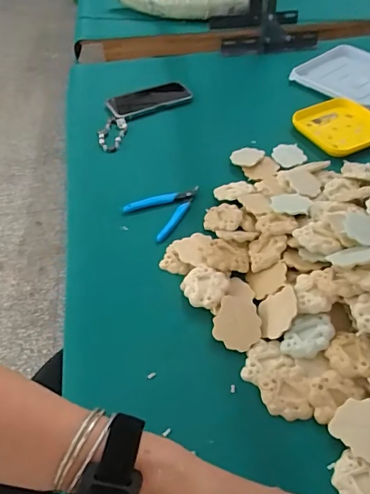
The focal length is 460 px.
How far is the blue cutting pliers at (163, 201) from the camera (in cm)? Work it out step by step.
Edges: (198, 187), (156, 237)
Actual span across the view ~ 10.3 cm
Span in pixels = sqrt((198 - 156)**2 + (237 - 187)**2) = 65 px
Distance from the camera = focal length * actual span / span in pixels = 460 * 10.3 / 65 = 72.9 cm
